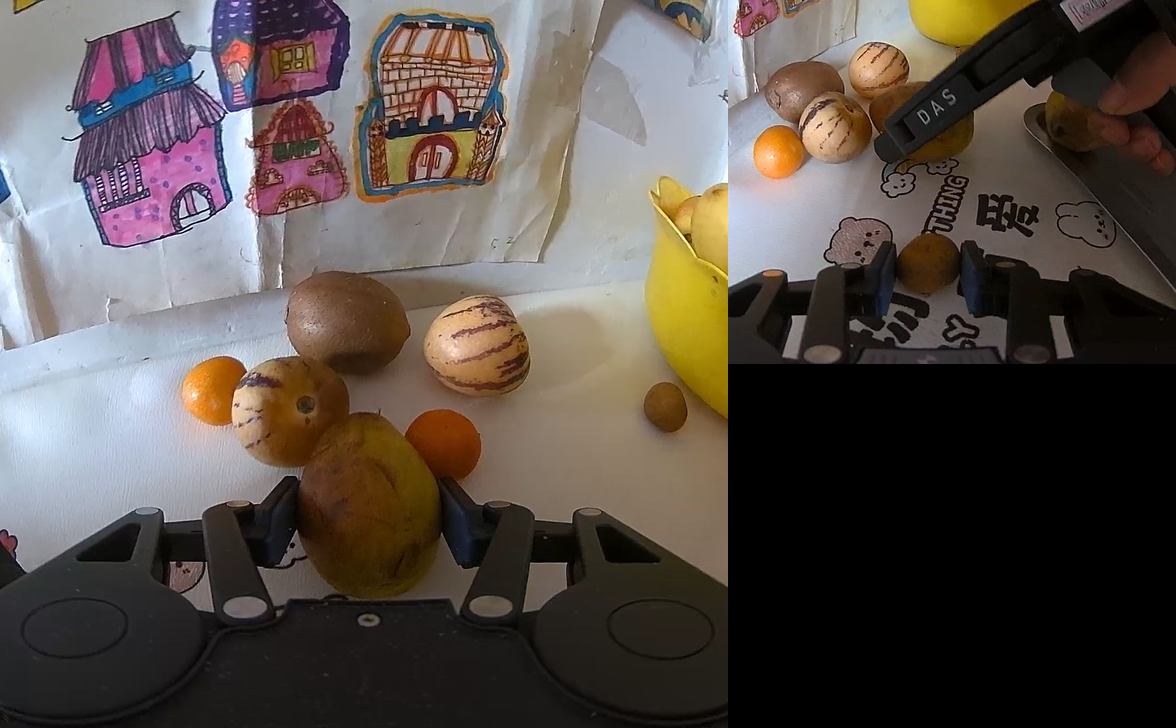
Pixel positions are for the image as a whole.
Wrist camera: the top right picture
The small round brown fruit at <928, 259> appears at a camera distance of 14.2 centimeters.
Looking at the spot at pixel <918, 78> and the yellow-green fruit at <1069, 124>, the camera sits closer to the yellow-green fruit at <1069, 124>.
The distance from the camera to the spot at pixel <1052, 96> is 24.9 centimeters.
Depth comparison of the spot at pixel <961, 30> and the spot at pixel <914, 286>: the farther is the spot at pixel <961, 30>.
